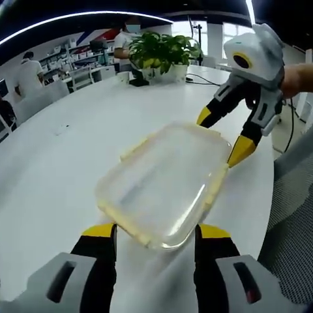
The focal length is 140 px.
What's the z-distance of the white desk at (47, 169) from the camera (centimeters)? Digits only.

25.6

Give the depth of the spot at (147, 96) relative to the camera. Use centimeters. Digits only.

52.7

Which is further into the scene, the spot at (142, 66) or the spot at (42, 122)?

spot at (142, 66)

Is the spot at (159, 106) located more distant from the camera compared to the spot at (224, 84)? Yes or no?

yes

What distance separates the spot at (120, 134) from the camera (centimeters)? Digits only.

33.1

Guess how far the spot at (260, 178) is from the lens. Use centimeters. Digits only.

21.3

Between the spot at (142, 66) and the white desk at (47, 169), what's the distance (centimeters)? Digits only.

74.2

